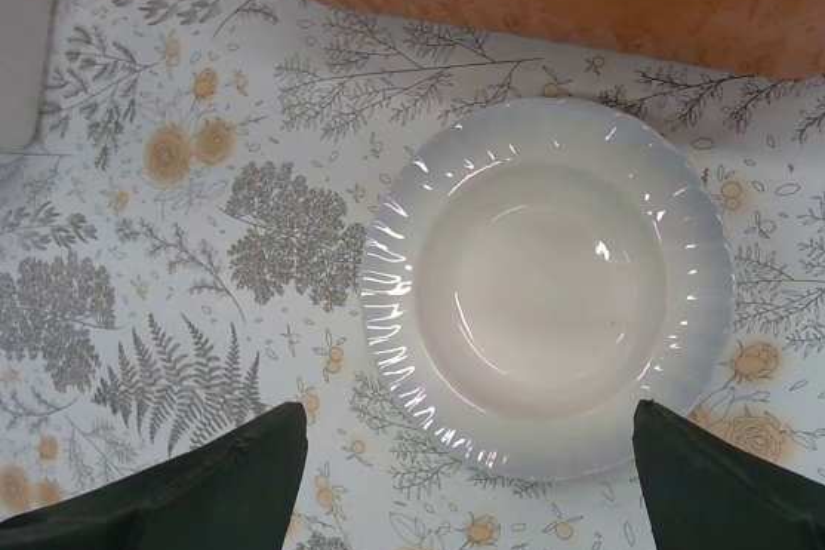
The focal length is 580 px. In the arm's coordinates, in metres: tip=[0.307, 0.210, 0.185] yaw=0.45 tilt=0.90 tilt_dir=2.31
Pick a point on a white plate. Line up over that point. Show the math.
White plate: pixel (548, 283)
Where the gripper would land: (578, 371)
Gap right in the image: about -0.016 m
Gap up in the image: about 0.045 m
Image right, in the arm's axes = (cos(yaw), sin(yaw)) = (cos(0.45), sin(0.45)) = (0.900, 0.435)
Image up, in the arm's axes = (-sin(yaw), cos(yaw)) = (-0.435, 0.900)
Move = gap right * image right + gap up * image up = -0.016 * (0.900, 0.435) + 0.045 * (-0.435, 0.900) = (-0.034, 0.034) m
Target = tip + move = (0.307, 0.210) + (-0.034, 0.034) = (0.273, 0.244) m
Distance to move = sqrt((-0.034)^2 + 0.034^2) = 0.048 m
Lined up already (within 0.02 m)? 0.048 >= 0.02, so no
